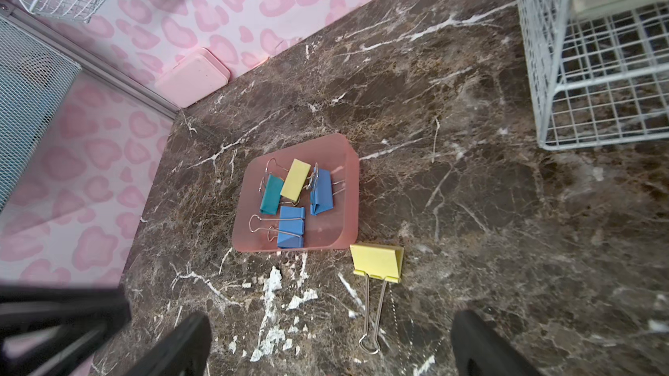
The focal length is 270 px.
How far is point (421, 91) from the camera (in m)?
0.335
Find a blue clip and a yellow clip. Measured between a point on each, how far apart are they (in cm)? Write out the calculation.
Blue clip: at (291, 214), depth: about 35.3 cm
Yellow clip: at (299, 168), depth: about 36.4 cm
Gap in the image plane: about 5.8 cm
Depth gap = 36.4 - 35.3 = 1.1 cm
Straight-line distance = sqrt(gap in the image plane^2 + depth gap^2) = sqrt(5.8^2 + 1.1^2) = 5.9 cm
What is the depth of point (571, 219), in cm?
21.2
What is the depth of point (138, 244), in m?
0.615
